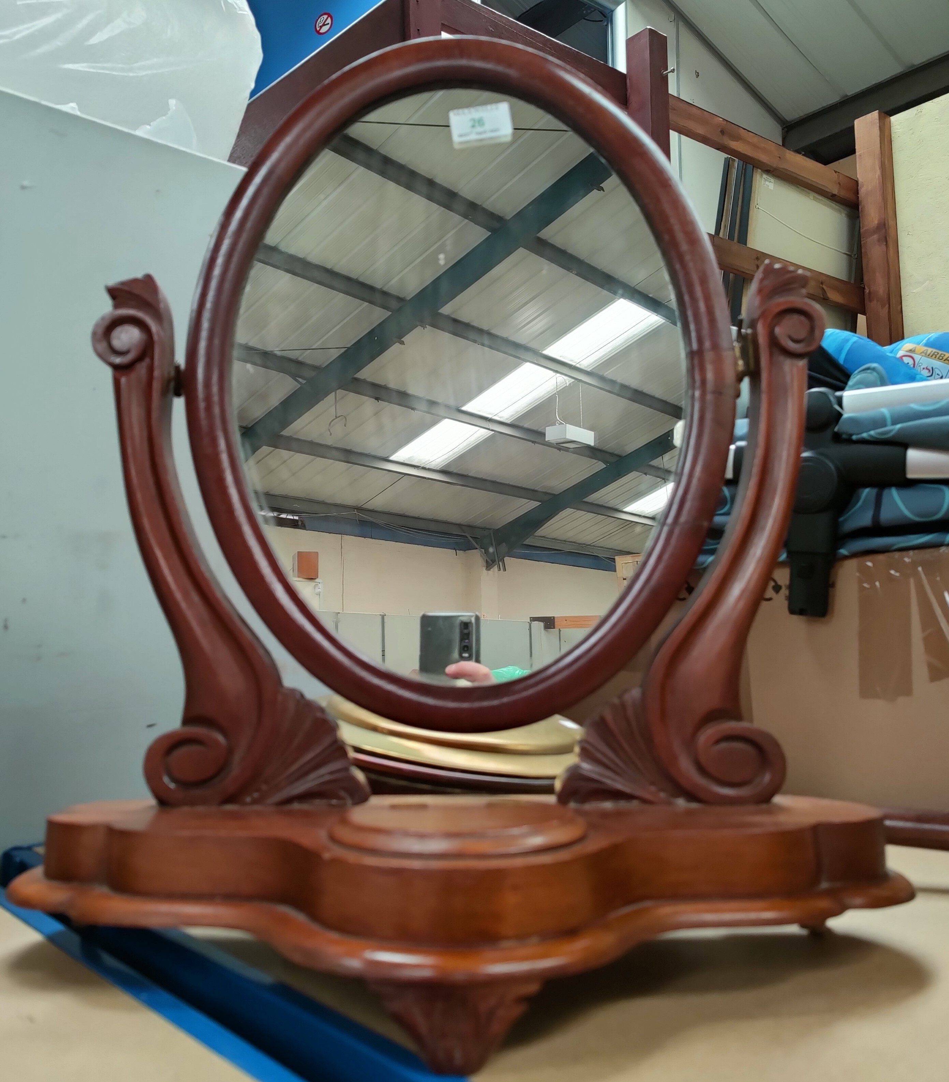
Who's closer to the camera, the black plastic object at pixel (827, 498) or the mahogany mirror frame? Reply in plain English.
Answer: Between the black plastic object at pixel (827, 498) and the mahogany mirror frame, the one more in the foreground is the mahogany mirror frame.
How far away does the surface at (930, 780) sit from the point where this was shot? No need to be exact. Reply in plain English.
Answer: The z-distance from the camera to the surface at (930, 780) is 1.13 meters.
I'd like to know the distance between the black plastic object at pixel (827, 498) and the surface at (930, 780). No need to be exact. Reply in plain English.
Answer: As the crow flies, the black plastic object at pixel (827, 498) to the surface at (930, 780) is 0.26 meters.
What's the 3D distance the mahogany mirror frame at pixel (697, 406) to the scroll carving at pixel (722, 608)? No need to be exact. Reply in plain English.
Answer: From the mahogany mirror frame at pixel (697, 406) to the scroll carving at pixel (722, 608) it is 0.15 meters.
